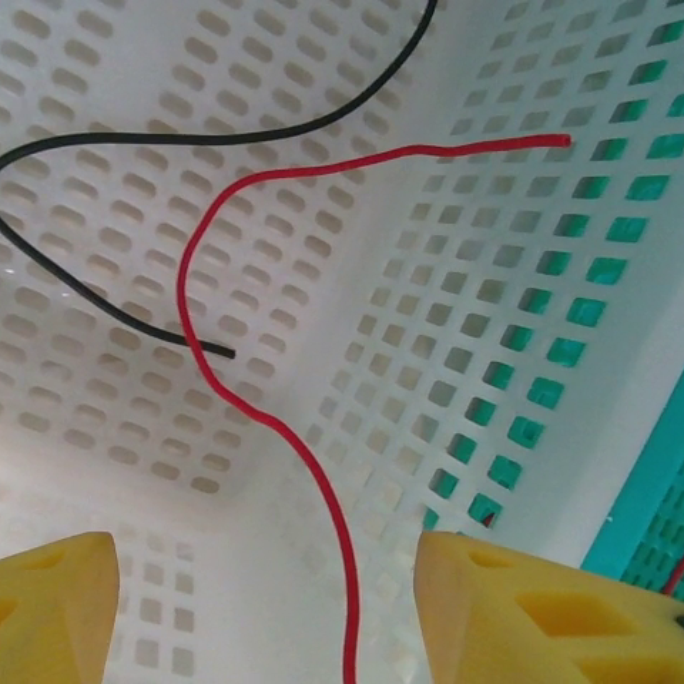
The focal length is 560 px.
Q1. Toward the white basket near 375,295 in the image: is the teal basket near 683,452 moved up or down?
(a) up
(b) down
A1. a

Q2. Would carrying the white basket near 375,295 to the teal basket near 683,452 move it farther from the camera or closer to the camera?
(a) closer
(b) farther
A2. a

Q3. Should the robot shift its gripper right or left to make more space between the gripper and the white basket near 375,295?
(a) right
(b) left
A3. b

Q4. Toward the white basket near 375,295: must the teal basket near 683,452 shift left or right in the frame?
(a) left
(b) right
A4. a

